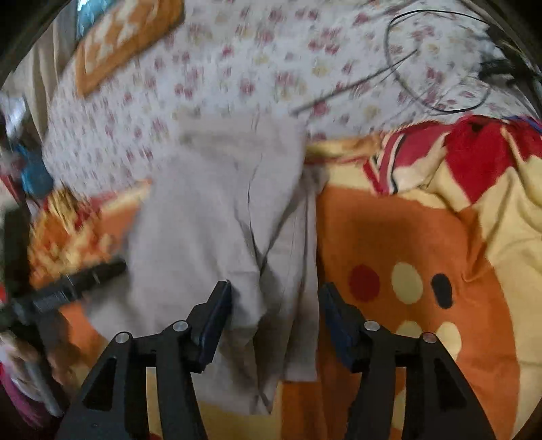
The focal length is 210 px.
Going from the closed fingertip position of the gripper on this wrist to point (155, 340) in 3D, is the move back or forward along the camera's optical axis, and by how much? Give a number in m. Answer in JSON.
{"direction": "back", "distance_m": 0.063}

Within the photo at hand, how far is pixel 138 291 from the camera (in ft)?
0.50

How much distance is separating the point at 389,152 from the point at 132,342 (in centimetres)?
31.0

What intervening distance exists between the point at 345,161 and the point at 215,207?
19.7 centimetres

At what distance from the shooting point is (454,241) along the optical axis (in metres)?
0.16

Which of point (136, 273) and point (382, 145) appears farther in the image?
point (382, 145)

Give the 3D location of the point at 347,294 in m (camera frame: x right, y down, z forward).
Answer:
(0.059, 0.051, 0.156)

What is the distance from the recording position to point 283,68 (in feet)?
0.85

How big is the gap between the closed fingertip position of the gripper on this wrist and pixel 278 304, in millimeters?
13

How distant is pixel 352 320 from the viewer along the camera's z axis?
0.260 ft

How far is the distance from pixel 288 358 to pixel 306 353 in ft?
0.04

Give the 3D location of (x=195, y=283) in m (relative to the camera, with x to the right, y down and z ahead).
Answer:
(-0.059, 0.039, 0.144)

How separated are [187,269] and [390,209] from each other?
0.687 ft

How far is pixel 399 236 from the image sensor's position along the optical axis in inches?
7.12

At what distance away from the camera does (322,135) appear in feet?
1.00

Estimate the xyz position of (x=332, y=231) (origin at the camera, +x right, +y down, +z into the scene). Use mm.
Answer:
(57, -1, 200)

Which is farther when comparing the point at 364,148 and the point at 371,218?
the point at 364,148

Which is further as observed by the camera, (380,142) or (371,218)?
(380,142)

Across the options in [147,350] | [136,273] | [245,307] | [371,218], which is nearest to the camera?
[147,350]

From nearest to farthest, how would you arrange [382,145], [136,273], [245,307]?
[245,307] < [136,273] < [382,145]

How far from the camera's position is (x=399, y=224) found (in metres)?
0.19

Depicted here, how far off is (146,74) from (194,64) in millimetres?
126

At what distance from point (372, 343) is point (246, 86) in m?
0.36

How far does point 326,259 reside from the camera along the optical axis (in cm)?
18.1

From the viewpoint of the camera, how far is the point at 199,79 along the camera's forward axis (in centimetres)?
29.1

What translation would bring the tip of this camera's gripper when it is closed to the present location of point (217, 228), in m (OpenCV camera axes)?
(-0.046, -0.039, 0.033)

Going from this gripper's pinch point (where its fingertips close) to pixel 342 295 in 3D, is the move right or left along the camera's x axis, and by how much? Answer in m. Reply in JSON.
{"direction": "right", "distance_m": 0.054}
